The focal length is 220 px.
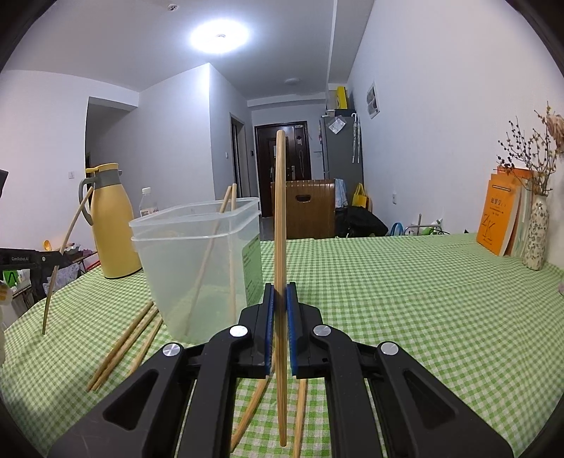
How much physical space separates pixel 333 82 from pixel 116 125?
3892 millimetres

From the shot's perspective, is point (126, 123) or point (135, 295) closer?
point (135, 295)

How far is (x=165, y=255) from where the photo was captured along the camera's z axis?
8.59 inches

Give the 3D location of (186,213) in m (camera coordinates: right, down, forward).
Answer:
(-0.160, -0.033, 0.345)

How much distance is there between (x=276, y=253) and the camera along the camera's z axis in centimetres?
13.0

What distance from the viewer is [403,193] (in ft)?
4.972

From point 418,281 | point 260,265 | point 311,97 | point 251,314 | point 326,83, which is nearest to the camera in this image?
point 251,314

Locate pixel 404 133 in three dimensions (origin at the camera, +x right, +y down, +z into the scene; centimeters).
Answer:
(93.3, -75.1, 131.9)

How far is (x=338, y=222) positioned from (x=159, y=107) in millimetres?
3021

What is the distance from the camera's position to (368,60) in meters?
1.645

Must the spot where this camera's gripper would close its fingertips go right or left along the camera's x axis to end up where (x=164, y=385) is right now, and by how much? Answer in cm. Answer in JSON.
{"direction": "left", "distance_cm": 3.6}

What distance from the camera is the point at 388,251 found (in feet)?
1.753

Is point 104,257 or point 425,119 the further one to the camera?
point 425,119

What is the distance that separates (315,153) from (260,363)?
487.8 cm

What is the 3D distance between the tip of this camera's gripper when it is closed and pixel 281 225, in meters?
0.042

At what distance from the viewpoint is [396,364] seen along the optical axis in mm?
54

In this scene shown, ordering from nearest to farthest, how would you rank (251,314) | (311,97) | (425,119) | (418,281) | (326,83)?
1. (251,314)
2. (418,281)
3. (425,119)
4. (326,83)
5. (311,97)

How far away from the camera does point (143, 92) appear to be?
2463mm

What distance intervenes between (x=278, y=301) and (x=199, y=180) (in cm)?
290.7

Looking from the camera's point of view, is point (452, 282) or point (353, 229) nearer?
point (452, 282)

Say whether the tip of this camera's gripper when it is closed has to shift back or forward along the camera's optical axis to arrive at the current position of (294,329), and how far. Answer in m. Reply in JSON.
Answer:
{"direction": "back", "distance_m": 0.049}

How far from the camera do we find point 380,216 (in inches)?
87.06

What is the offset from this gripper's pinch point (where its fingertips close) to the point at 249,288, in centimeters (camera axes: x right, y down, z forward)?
(-3.9, 3.1, 12.8)

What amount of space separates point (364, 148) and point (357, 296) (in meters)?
2.779

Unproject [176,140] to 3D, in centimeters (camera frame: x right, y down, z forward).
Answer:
(-146.1, -130.9, 259.9)

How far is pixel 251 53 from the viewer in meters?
2.200

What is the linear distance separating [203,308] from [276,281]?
0.158 metres
